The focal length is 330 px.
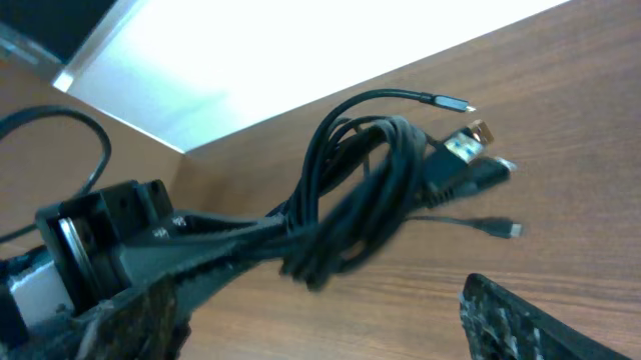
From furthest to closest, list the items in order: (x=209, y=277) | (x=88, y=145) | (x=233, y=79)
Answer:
(x=88, y=145)
(x=233, y=79)
(x=209, y=277)

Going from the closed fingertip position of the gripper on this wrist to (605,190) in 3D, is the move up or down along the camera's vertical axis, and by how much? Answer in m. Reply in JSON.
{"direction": "up", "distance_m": 0.022}

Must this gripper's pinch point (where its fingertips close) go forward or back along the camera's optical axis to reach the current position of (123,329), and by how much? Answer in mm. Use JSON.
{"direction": "back", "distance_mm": 24}

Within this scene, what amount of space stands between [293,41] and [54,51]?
713 mm

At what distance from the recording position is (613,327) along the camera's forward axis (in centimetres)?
29.3

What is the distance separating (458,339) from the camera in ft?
1.20

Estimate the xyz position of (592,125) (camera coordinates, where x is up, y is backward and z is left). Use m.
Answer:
(0.062, -0.374, -0.319)

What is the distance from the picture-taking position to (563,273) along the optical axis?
331mm

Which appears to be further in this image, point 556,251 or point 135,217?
point 556,251

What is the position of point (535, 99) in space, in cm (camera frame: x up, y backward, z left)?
(10.5, -42.9, -28.9)

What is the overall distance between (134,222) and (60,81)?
96.0cm

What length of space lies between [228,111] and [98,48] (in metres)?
0.31

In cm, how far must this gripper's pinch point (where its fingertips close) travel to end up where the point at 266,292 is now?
52.4

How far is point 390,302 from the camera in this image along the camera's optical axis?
432mm

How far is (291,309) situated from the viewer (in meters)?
0.53

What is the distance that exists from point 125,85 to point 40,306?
0.83 metres

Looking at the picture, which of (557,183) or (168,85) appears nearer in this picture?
(557,183)

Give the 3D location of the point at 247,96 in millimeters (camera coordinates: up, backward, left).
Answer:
(198, -784, 169)

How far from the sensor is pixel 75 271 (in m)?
0.15

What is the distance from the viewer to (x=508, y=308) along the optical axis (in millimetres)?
72

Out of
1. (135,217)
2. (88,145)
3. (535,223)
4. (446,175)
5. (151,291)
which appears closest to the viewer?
(151,291)

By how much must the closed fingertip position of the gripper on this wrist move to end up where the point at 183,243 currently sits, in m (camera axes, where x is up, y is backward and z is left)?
(0.003, -0.063, 0.065)

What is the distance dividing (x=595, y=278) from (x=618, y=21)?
1.074 ft

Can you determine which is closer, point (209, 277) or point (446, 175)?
point (446, 175)

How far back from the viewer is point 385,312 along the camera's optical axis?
16.98 inches

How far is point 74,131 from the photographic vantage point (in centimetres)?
87.6

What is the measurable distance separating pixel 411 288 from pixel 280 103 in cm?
53.2
